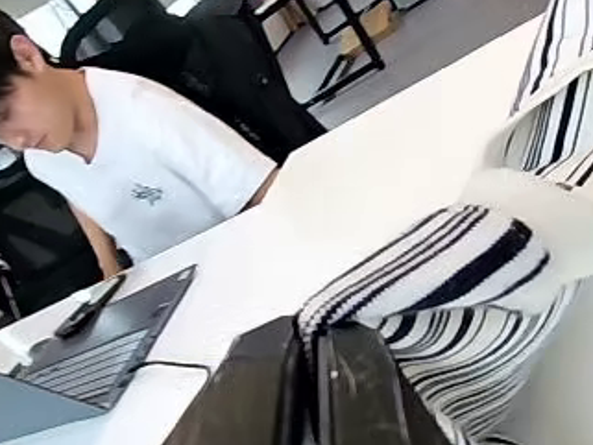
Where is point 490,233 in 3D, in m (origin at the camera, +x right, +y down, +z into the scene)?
(0.039, 0.002, 0.111)

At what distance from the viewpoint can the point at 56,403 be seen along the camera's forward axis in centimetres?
66.9

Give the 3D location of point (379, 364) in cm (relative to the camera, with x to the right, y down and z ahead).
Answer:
(1.1, 1.9, 7.3)

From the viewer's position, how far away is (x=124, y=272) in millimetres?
1203

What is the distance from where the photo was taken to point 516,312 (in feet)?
0.399

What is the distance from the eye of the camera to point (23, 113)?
1.098m

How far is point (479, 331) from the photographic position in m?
0.119

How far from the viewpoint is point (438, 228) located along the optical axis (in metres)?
0.113

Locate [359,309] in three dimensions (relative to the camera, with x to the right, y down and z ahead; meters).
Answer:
(0.011, 0.015, 0.096)

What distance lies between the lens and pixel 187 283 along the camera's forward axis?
0.851 metres

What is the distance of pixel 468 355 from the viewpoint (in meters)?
0.122

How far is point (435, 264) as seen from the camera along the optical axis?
0.105m
